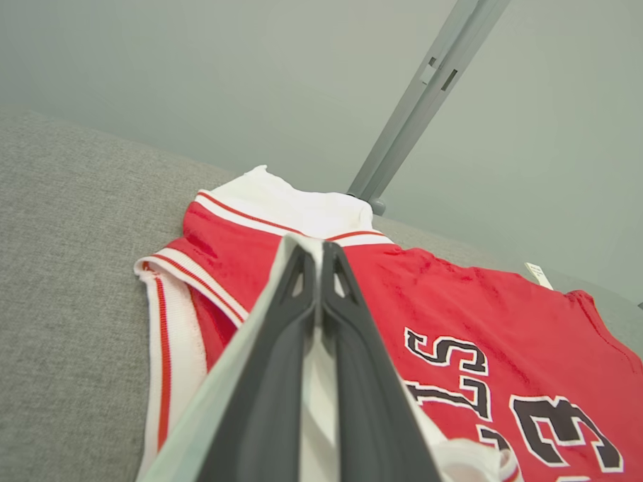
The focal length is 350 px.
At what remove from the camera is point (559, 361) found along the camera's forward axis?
27.2 centimetres

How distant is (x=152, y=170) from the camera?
24.8 centimetres

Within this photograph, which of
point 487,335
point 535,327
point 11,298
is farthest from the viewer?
point 535,327

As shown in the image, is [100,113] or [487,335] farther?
[100,113]

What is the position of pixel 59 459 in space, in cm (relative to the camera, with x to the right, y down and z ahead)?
(-8.4, 7.1, 10.4)

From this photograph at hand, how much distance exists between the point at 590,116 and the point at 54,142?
31.74 inches

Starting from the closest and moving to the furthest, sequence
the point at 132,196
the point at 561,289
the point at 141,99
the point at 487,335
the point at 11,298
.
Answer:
the point at 11,298 < the point at 132,196 < the point at 487,335 < the point at 561,289 < the point at 141,99

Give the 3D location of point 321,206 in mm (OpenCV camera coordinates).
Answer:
(1, -30, 298)

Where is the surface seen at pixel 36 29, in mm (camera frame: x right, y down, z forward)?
(-379, -283, 418)

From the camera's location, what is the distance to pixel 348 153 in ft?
2.00

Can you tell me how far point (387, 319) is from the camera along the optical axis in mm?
216

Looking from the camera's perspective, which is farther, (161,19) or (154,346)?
(161,19)

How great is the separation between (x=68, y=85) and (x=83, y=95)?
23mm

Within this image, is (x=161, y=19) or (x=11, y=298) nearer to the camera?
(x=11, y=298)

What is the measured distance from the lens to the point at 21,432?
0.342 ft

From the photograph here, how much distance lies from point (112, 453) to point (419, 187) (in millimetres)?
657

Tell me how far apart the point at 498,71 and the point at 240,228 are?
549 millimetres

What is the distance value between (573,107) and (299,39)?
50.0 cm

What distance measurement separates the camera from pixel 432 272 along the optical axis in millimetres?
291

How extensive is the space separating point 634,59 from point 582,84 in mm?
90

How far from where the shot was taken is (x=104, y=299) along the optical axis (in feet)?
0.49

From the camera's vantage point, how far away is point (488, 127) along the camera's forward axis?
2.034ft

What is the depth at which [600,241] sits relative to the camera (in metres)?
0.86
